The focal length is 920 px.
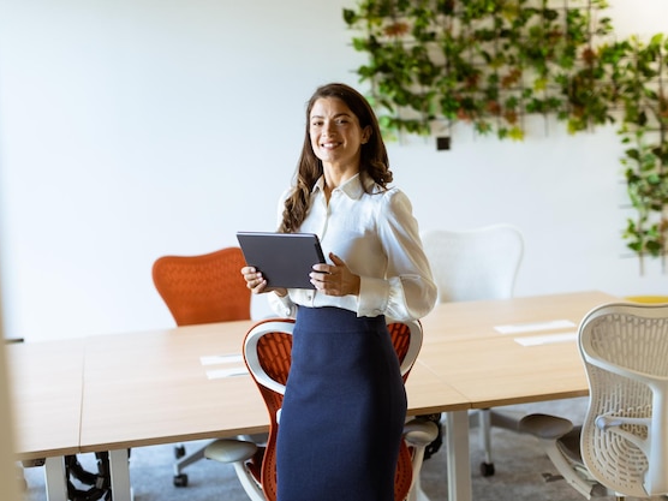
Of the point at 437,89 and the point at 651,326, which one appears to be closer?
the point at 651,326

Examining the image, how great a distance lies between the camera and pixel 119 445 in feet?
7.70

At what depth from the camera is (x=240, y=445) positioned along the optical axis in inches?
96.9

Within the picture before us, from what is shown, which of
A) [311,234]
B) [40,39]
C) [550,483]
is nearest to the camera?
[311,234]

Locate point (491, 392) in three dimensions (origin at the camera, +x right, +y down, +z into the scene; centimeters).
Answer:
(45, 41, 264)

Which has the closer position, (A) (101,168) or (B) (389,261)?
(B) (389,261)

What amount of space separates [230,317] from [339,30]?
2201 mm

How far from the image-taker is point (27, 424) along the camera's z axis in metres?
2.53

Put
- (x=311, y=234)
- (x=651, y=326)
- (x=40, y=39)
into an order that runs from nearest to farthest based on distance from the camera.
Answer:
(x=311, y=234) → (x=651, y=326) → (x=40, y=39)

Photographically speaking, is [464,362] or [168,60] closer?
[464,362]

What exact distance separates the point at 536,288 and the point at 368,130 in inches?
154

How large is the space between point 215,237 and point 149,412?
2944mm

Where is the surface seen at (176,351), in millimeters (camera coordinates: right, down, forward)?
(-585, 373, 3400)

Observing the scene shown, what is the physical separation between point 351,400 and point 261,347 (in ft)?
1.30

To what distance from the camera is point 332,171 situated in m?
2.25

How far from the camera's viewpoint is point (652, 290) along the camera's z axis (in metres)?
6.10

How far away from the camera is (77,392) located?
2888mm

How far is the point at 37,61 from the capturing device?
5.17m

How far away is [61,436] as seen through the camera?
2413 millimetres

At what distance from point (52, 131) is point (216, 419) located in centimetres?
322

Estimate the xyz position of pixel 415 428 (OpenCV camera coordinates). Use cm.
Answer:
(22, 49, 254)

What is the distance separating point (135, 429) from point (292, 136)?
3.30m

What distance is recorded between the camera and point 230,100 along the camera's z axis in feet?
17.8
